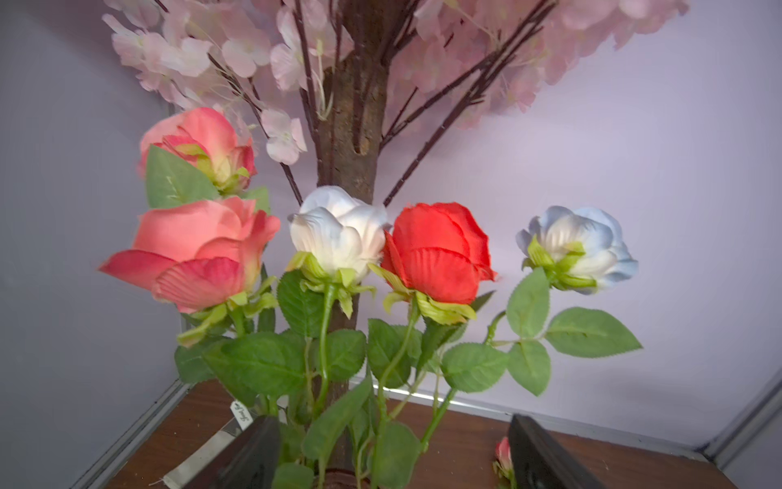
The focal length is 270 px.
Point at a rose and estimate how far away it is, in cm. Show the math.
Location: (191, 258)
Edge pixels: (164, 300), (215, 201)
Size in pixels = sqrt((215 - 164)^2 + (300 - 201)^2) = 111 px
Physical size ≈ 5.3 cm
Distance = focal length * physical size / size in pixels = 270 * 5.3 / 111 = 12.9 cm
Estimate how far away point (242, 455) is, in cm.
7.3
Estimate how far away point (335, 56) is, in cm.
17.8
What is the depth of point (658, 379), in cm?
58.3
